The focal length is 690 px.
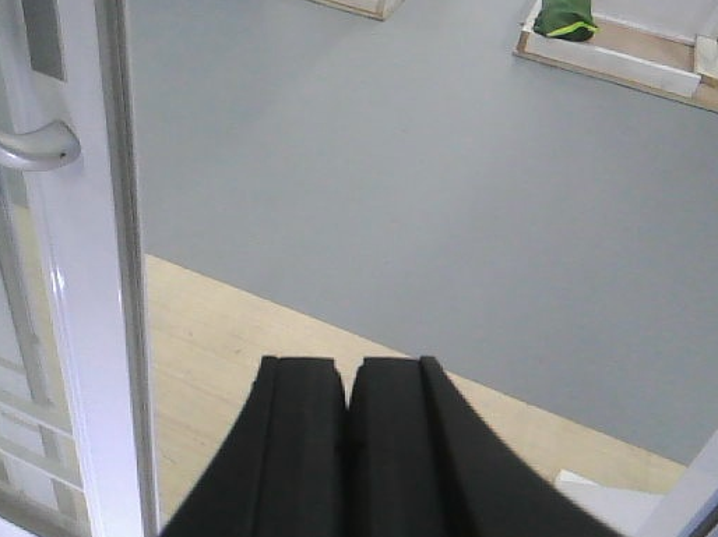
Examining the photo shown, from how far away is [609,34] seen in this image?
273.7 cm

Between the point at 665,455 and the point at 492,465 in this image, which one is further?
the point at 665,455

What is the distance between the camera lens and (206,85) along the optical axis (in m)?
2.06

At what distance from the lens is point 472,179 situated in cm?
187.7

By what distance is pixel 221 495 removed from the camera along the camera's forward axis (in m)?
0.08

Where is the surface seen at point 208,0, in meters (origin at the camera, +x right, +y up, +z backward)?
(-0.557, 0.994, -2.503)

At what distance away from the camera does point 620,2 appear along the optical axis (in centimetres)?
278.1

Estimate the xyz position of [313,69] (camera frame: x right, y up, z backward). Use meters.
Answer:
(-0.149, 0.651, -2.214)

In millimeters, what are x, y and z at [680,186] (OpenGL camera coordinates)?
(917, 237, -1997)

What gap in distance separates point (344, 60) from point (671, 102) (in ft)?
3.71

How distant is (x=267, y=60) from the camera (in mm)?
2222

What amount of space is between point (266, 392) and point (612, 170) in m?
2.07

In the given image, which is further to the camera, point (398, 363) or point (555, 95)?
point (555, 95)

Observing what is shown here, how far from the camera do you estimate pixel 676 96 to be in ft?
7.90

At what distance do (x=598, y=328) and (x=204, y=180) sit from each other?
98.6 centimetres

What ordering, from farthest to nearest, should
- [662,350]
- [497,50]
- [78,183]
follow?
[497,50] → [662,350] → [78,183]

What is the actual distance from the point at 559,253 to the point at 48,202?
137.3 cm

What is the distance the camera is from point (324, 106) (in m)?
2.05

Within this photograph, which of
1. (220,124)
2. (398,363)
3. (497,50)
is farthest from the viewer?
(497,50)

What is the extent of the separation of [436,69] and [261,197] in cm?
96.0

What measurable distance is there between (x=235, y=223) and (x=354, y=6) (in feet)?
4.48

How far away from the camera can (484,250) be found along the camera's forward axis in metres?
1.66
